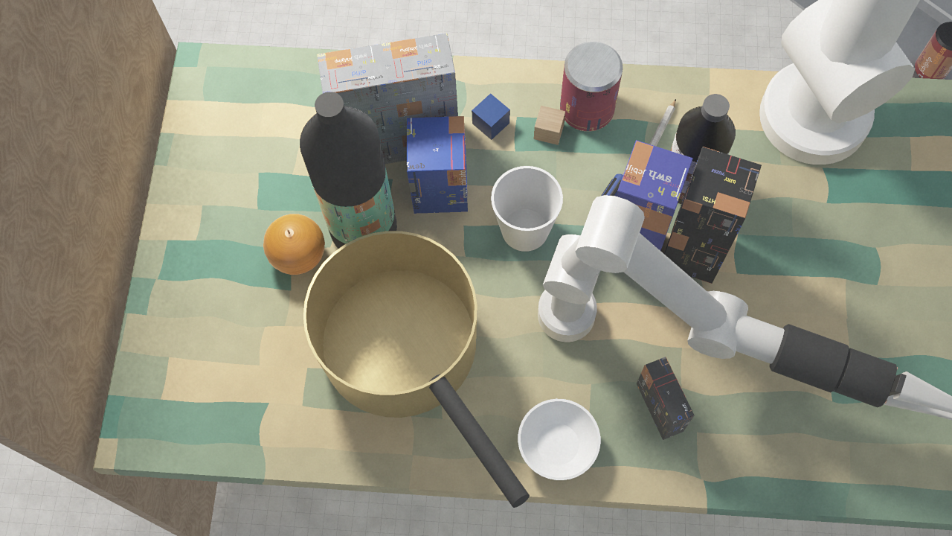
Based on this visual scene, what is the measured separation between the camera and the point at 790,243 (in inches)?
54.85

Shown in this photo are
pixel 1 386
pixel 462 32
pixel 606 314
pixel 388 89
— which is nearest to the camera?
pixel 1 386

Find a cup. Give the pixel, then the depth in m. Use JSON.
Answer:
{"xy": [526, 206], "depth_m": 1.408}

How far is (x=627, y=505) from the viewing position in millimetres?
1276

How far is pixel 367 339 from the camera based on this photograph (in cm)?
135.1

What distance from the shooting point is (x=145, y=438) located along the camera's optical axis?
131.4 cm

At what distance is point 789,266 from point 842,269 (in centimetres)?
6.6

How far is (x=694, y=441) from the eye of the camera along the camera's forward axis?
130.0cm

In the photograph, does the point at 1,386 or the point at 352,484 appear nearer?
the point at 1,386

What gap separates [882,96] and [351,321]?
2.321ft

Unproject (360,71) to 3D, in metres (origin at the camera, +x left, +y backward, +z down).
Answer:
(0.136, -1.272, -0.231)

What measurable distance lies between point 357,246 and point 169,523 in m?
0.641

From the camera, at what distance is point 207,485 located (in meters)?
1.855

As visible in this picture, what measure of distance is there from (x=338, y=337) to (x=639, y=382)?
0.376 meters

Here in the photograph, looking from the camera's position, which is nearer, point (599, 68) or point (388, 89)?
point (388, 89)

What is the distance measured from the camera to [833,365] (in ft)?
3.907

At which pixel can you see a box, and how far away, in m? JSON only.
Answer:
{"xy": [664, 398], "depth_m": 1.237}

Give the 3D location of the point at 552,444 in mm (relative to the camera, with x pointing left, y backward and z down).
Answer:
(-91, -1298, 211)

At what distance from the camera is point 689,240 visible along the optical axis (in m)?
1.287
